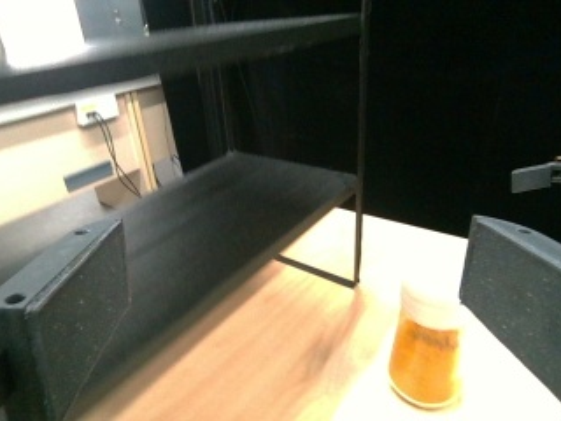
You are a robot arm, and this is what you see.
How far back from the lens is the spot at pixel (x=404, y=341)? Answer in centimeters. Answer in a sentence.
The z-distance from the camera to the spot at pixel (x=404, y=341) is 37.6 cm.

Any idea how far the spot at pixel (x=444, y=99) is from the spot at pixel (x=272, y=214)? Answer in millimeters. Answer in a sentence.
The real-world distance between the spot at pixel (x=444, y=99) and the spot at pixel (x=272, y=214) is approximately 984 mm.

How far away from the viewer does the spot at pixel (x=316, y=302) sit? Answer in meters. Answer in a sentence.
The estimated depth of the spot at pixel (x=316, y=302) from the camera is 0.551 m.

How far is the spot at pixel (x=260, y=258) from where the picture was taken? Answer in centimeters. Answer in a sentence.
Relative to the camera, the spot at pixel (x=260, y=258) sits at a depth of 33.6 cm.

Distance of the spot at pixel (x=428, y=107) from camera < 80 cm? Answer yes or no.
no

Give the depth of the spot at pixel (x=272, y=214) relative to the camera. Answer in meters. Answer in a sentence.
Seen from the camera, the spot at pixel (x=272, y=214) lies at a depth of 0.400 m.

